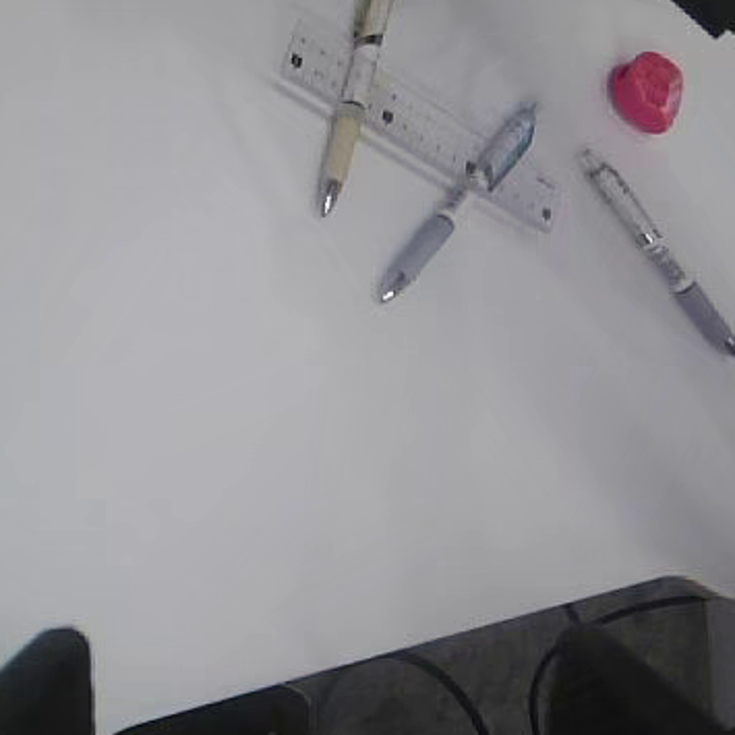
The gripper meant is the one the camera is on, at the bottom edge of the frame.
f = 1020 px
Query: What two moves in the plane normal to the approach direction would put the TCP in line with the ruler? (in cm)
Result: right by 4.2, up by 3.6
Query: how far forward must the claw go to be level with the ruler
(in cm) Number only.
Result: 41.7
